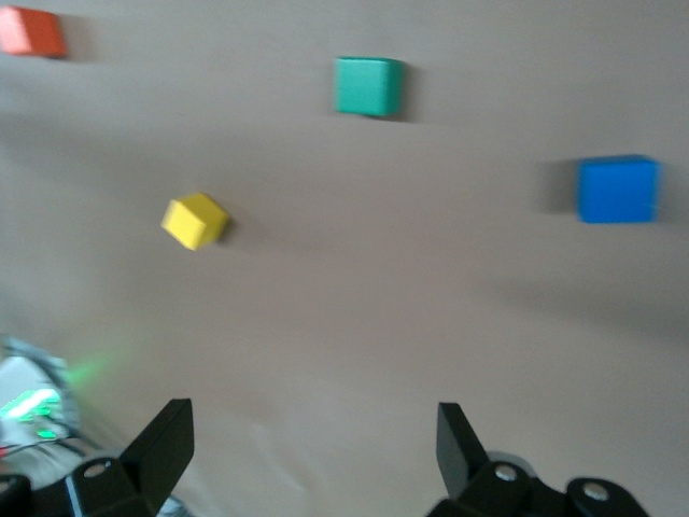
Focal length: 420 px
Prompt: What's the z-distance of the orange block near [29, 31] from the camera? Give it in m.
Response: The orange block near [29, 31] sits about 0.531 m away.

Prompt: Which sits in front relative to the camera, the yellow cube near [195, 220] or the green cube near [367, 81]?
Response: The green cube is nearer the lens.

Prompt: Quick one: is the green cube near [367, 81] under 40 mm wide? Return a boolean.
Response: false

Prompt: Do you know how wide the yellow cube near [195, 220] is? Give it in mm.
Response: 73 mm, roughly.

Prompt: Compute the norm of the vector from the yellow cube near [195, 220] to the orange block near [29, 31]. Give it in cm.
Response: Around 32.6 cm.

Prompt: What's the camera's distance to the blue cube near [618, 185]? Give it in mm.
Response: That's 330 mm.

